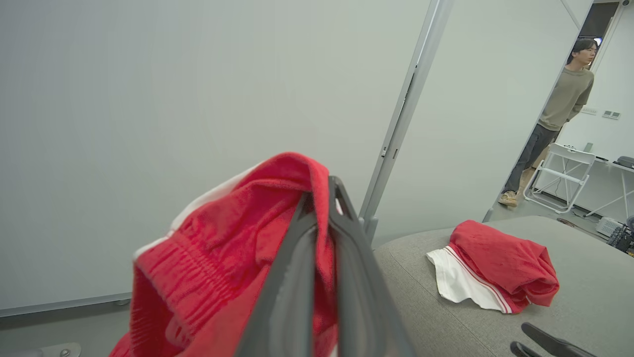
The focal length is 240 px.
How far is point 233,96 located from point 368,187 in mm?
514

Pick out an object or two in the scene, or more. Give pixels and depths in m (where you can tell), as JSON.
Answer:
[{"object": "person", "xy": [559, 108]}, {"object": "red cloth", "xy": [217, 263], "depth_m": 0.095}, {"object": "white folding chair", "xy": [555, 173], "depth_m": 2.759}]

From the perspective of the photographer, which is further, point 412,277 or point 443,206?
point 443,206

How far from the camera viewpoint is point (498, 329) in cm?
37.2

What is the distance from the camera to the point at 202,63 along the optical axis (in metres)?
0.44

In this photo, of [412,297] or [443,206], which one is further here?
[443,206]

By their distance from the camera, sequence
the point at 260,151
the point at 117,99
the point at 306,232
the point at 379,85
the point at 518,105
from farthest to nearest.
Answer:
the point at 518,105, the point at 379,85, the point at 260,151, the point at 117,99, the point at 306,232

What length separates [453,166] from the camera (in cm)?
101.2

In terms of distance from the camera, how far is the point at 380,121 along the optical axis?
0.72 meters

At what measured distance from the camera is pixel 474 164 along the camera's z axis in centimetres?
109.0

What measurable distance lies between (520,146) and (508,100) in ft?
1.20

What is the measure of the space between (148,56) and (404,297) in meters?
0.63

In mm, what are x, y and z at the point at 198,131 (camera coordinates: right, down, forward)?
(-240, -75, 485)

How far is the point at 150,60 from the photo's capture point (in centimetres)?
39.8

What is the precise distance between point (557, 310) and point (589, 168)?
329.3cm

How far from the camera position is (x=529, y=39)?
91.4 cm

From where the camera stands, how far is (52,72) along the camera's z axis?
0.34 meters

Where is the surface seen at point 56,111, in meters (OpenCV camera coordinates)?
(-0.420, -0.091, 0.364)
